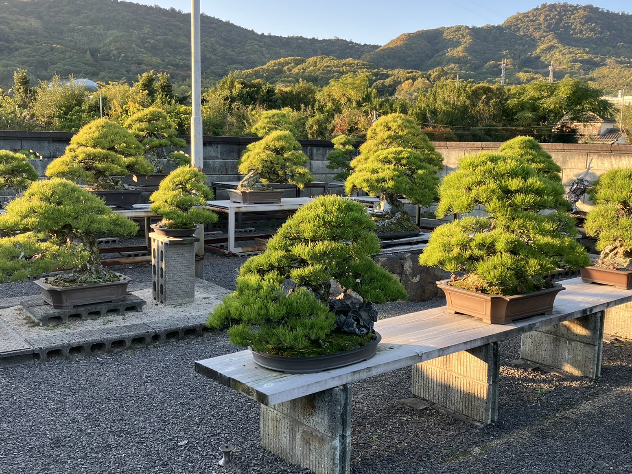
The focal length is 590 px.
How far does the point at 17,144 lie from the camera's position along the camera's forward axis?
922cm

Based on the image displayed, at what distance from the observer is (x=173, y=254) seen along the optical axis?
18.0 feet

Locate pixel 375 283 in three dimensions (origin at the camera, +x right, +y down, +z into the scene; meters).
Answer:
(0.30, 0.23, 2.94)

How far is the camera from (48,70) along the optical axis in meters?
32.3

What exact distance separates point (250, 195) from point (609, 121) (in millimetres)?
29929

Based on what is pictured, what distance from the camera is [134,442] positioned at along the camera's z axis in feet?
10.1

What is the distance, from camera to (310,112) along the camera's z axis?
2119 centimetres

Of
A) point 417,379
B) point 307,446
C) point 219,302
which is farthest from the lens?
point 219,302

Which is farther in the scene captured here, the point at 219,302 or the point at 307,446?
the point at 219,302

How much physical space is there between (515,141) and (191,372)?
4.19 meters

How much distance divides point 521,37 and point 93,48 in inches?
1278

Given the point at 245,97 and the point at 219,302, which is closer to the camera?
the point at 219,302

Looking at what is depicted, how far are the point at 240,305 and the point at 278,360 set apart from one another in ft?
0.98

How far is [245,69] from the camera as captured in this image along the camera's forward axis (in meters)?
37.3

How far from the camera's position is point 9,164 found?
289 inches

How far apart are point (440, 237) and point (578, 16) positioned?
52.0 metres

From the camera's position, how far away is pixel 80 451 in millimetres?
2995

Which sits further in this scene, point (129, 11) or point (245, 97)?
point (129, 11)

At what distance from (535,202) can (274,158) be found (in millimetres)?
5519

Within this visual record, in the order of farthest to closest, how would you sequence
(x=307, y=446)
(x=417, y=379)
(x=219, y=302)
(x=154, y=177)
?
(x=154, y=177) > (x=219, y=302) > (x=417, y=379) > (x=307, y=446)

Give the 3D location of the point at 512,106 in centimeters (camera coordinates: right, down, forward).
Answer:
(745, -494, 2206)

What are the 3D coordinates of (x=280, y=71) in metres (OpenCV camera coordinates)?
(-2.23, -10.52, 37.96)

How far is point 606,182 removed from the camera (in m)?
4.50
